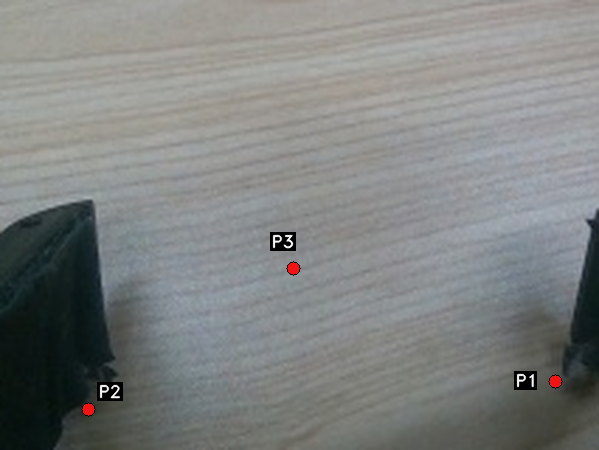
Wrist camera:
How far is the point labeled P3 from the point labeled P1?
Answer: 1.9 inches
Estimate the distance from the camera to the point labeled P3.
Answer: 4.3 inches
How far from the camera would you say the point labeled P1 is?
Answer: 4.1 inches
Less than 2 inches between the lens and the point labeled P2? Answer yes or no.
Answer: No
